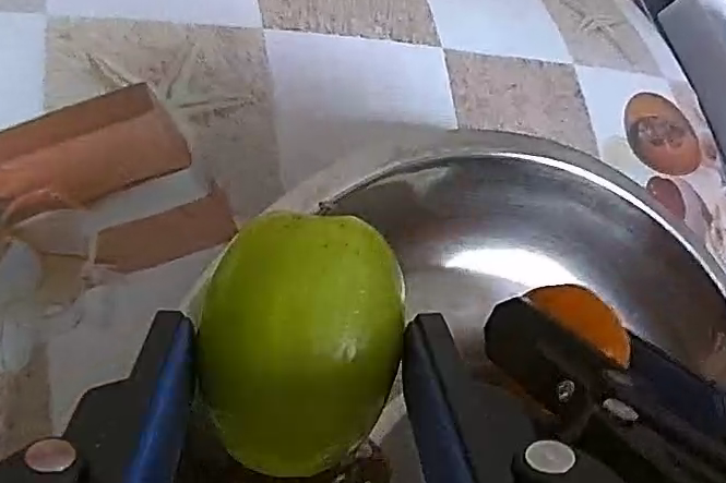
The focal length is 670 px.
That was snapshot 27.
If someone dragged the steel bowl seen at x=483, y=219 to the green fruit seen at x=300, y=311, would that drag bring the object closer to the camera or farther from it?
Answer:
closer
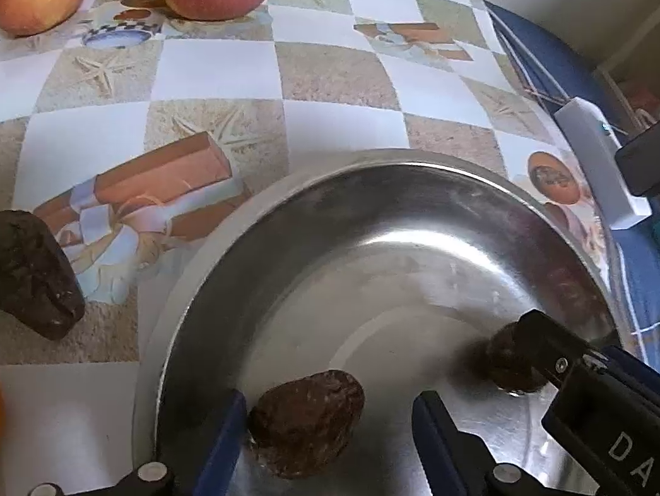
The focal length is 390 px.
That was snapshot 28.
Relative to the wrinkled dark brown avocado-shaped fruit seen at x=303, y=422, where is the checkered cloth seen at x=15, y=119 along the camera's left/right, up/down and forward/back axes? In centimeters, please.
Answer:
left: 15.2 cm / up: 12.9 cm / forward: 2.0 cm
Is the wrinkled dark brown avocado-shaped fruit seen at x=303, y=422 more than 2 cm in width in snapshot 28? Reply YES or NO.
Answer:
YES
